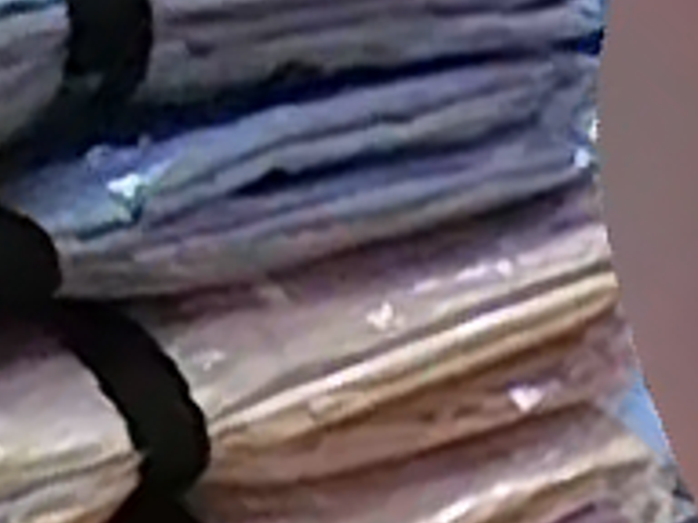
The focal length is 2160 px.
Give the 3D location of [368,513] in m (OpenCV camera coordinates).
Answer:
(0.005, 0.059, 0.507)

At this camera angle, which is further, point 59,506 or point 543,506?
point 543,506

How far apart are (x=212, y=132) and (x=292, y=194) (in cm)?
2.6

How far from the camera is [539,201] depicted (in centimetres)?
51.7

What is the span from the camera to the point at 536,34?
507 millimetres

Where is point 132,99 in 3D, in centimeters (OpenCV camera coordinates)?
(-4.6, -3.4, 45.8)

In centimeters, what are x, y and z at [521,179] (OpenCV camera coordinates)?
(4.0, -1.9, 51.3)

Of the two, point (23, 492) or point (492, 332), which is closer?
point (23, 492)

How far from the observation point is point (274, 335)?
483 millimetres

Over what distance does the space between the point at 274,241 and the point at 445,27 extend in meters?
0.062

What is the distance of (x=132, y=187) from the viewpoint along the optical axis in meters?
0.461

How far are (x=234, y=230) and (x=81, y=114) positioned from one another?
4.5 centimetres

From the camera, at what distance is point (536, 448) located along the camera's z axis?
1.726 feet

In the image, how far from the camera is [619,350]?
531 mm

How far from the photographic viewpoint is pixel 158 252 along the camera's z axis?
1.526 ft

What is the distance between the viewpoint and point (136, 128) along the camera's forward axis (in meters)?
0.462

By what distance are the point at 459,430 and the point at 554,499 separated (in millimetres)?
32

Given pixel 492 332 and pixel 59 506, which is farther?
pixel 492 332

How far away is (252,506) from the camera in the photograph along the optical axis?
491mm

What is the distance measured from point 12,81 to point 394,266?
0.108 meters
